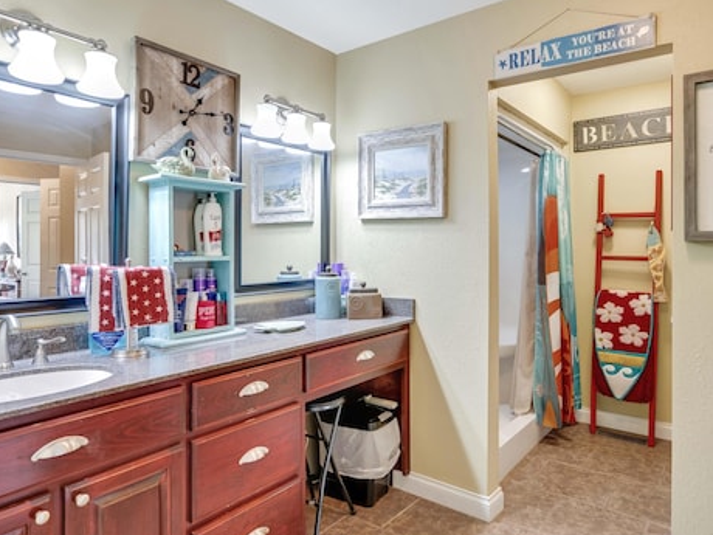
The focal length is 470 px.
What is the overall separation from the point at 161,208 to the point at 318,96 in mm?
1181

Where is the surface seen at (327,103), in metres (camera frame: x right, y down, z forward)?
(-0.15, -0.94, 2.72)

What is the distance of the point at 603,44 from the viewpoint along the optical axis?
180 cm

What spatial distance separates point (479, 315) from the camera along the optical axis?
220cm

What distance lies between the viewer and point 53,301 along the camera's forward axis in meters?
1.72

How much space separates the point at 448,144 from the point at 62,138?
5.23ft

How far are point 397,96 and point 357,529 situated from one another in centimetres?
212

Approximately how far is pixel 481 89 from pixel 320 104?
0.93m

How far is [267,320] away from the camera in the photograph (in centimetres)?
240

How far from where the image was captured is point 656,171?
2960 mm

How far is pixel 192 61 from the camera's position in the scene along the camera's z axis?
206cm

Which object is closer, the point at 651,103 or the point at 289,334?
the point at 289,334

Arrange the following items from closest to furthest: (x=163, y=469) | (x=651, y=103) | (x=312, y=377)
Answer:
(x=163, y=469), (x=312, y=377), (x=651, y=103)

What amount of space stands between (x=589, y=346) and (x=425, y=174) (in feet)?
6.36

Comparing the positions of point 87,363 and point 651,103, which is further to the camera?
point 651,103

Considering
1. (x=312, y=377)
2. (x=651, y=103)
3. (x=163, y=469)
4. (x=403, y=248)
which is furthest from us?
(x=651, y=103)

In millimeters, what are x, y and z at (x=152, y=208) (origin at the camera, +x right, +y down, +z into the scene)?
(-811, -236, 1966)

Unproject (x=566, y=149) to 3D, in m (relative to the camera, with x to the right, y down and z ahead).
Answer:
(1.53, -0.85, 3.32)

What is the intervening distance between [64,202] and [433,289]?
5.21 feet

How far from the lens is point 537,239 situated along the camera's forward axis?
3014mm

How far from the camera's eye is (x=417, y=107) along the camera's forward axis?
240 centimetres

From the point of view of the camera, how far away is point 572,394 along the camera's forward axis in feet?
10.5
